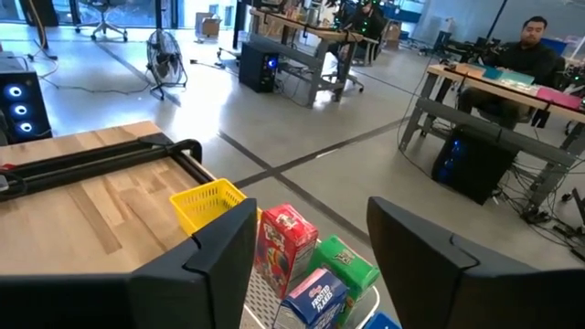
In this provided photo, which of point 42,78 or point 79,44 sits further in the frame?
point 79,44

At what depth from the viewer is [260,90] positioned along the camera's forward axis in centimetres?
360.2

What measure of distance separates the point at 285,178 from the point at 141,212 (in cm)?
170.7

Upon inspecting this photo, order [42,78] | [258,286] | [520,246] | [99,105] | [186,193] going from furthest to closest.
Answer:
[42,78] > [99,105] > [520,246] > [186,193] > [258,286]

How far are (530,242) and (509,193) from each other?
1.915 ft

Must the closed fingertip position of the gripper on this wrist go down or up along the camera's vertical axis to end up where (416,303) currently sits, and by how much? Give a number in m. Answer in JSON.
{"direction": "down", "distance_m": 0.017}

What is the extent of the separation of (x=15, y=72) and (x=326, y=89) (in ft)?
9.367

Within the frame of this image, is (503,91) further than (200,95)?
No

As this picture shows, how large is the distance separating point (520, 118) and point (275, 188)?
2171 millimetres

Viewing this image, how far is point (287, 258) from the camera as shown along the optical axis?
0.393 meters

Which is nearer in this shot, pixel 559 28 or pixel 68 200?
pixel 68 200

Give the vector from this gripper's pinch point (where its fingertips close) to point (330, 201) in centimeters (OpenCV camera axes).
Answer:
(26.5, 25.7, 197.3)

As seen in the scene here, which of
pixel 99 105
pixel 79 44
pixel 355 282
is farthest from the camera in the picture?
pixel 79 44

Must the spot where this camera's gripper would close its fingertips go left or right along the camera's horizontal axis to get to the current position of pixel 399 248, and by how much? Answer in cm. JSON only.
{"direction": "right", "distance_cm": 2.0}

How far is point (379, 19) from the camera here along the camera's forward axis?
357.5 centimetres

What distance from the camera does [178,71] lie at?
10.531 ft

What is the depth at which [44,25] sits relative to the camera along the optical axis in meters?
3.942

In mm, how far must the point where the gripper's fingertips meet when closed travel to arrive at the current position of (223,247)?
48

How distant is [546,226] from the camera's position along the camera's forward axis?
230.9cm

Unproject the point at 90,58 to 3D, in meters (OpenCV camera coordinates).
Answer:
(-2.427, -1.256, 3.553)

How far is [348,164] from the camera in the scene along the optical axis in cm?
258.1

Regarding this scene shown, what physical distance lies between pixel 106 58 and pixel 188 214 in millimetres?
3980

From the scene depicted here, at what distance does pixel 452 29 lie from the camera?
486.4 centimetres

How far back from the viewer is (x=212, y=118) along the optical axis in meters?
2.843

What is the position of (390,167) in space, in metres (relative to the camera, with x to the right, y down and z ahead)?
(0.891, 0.050, 2.655)

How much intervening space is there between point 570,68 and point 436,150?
124.0cm

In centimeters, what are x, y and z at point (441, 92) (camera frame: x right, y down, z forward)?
(144.1, -66.6, 284.0)
